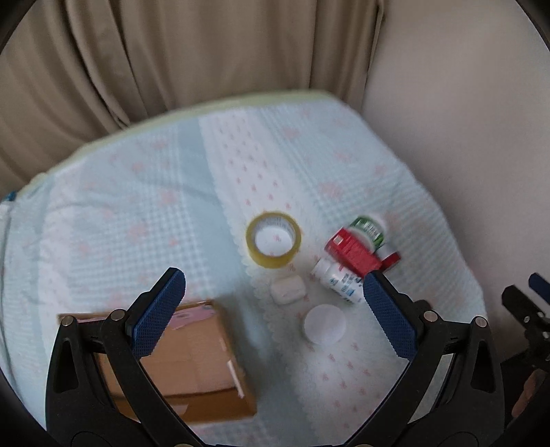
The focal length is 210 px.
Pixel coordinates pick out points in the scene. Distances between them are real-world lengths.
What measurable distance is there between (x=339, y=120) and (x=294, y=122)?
14.4cm

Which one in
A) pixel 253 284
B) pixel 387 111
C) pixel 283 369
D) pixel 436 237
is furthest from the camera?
pixel 387 111

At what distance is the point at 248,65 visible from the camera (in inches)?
21.97

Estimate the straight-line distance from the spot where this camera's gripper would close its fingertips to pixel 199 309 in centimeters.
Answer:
17.3

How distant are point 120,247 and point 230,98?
21.58 inches

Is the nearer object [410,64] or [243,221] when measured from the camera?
[243,221]

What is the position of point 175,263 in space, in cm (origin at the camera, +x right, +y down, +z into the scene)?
(-18.1, 9.3, 34.3)

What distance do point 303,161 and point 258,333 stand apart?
0.367 metres

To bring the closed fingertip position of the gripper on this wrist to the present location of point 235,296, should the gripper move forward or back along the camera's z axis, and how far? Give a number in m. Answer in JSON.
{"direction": "forward", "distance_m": 0.192}

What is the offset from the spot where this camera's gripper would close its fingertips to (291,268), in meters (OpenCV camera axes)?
(0.025, 0.062, 0.221)

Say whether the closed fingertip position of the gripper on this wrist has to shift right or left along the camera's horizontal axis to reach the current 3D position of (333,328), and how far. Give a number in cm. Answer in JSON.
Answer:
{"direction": "right", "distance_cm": 8.4}

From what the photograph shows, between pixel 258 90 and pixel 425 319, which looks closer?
pixel 425 319

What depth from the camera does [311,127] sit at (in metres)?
0.546

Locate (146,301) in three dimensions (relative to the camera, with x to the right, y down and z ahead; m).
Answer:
(-0.056, 0.039, 0.074)

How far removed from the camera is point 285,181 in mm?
445

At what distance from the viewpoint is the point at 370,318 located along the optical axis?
0.984 ft

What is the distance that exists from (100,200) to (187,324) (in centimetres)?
38.6

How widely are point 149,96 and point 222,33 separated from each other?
0.346 m

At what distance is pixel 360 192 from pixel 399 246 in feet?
0.470

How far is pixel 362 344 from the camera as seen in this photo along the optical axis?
10.90 inches

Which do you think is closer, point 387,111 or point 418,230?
point 418,230

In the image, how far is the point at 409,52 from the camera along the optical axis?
431mm

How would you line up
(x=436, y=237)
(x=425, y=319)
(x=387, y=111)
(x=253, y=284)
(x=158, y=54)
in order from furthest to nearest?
(x=387, y=111) → (x=158, y=54) → (x=436, y=237) → (x=253, y=284) → (x=425, y=319)

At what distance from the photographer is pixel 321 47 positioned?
586mm

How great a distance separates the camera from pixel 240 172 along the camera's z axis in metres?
0.451

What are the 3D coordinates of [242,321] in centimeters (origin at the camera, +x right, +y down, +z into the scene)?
(-5.3, 17.4, 30.1)

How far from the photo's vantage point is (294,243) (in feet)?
1.108
